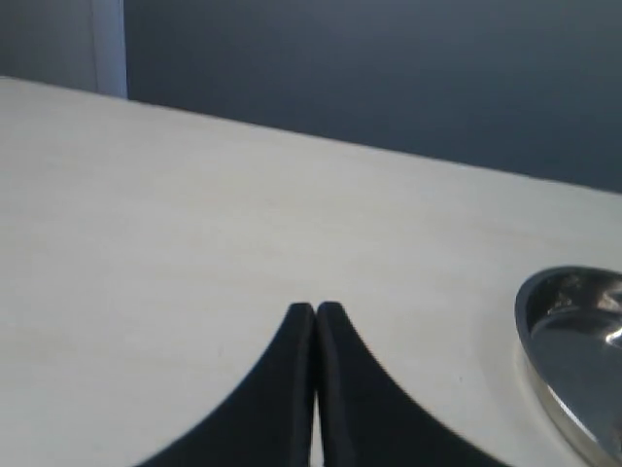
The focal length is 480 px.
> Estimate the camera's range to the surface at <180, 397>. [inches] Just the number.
12.0
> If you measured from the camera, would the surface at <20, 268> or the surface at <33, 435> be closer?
surface at <33, 435>
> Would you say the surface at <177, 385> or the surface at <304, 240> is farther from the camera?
surface at <304, 240>
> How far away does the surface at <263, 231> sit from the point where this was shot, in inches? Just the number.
18.7
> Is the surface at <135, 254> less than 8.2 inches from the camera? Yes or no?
No
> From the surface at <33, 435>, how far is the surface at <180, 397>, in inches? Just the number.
3.2
